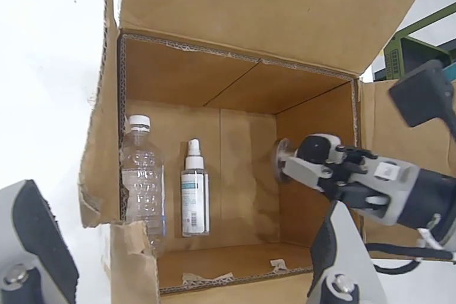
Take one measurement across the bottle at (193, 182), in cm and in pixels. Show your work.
Real size ≈ 13.8 cm
Opposite edges: (192, 139), (196, 235)
Size in the image = √((196 - 192)² + (235 - 139)²) = 96 px
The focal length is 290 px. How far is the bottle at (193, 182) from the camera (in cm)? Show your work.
Distance from the camera = focal length · real size / size in the image = 290 · 13.8 / 96 = 41.7 cm
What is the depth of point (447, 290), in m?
1.757
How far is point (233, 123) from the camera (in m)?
0.470
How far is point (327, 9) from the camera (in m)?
0.268
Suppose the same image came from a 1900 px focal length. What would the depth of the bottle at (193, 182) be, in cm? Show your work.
Distance from the camera = focal length · real size / size in the image = 1900 · 13.8 / 96 = 273.1 cm
